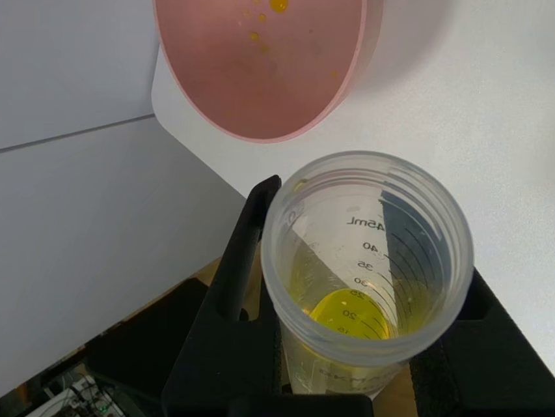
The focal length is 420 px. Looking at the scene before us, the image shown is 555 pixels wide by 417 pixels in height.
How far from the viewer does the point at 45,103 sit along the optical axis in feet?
1.115

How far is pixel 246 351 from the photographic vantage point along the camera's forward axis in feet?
0.237

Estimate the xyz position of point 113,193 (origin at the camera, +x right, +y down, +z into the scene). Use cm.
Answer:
(-18.3, -1.6, 47.9)

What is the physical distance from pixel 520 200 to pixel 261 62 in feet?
0.653

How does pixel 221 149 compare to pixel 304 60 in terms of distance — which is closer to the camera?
pixel 304 60

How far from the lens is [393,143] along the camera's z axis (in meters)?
0.293

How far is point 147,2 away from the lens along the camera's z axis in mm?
351

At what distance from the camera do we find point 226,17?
295mm

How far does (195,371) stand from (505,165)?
24.7 cm

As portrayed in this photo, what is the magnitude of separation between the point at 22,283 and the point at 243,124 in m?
0.338

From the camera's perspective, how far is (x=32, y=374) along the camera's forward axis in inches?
23.52

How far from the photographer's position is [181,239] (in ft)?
2.310

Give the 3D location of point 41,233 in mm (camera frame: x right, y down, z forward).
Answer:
(-236, 25, 432)

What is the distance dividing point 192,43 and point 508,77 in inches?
7.97

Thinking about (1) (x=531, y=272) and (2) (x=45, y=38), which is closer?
(1) (x=531, y=272)

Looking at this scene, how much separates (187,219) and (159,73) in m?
0.304

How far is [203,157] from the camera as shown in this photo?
1.346ft

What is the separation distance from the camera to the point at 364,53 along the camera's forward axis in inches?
8.35

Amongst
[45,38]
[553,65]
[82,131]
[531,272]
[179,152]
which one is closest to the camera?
[553,65]

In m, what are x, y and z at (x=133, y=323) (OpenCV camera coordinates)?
(-0.347, 0.279, 1.038)

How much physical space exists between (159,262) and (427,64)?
54.5cm

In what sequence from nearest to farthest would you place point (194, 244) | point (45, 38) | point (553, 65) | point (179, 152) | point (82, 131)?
point (553, 65), point (45, 38), point (82, 131), point (179, 152), point (194, 244)

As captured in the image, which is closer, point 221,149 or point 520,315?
point 520,315
